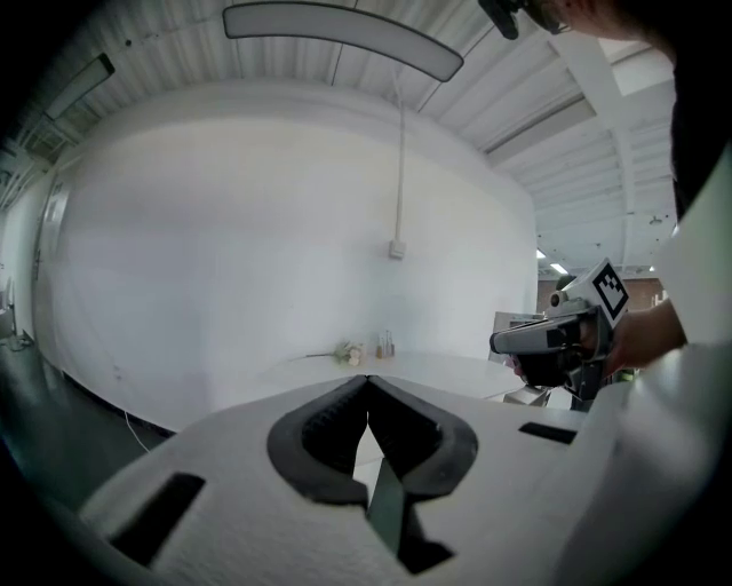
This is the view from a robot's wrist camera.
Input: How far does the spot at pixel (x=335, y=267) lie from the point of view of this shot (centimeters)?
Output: 84.1 centimeters
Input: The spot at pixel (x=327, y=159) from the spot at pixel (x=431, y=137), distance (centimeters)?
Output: 92.0 centimeters
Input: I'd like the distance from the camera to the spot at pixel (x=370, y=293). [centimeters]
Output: 89.2 centimeters
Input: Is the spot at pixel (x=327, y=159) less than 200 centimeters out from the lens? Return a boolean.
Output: True
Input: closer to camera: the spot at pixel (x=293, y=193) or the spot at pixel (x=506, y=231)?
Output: The spot at pixel (x=293, y=193)
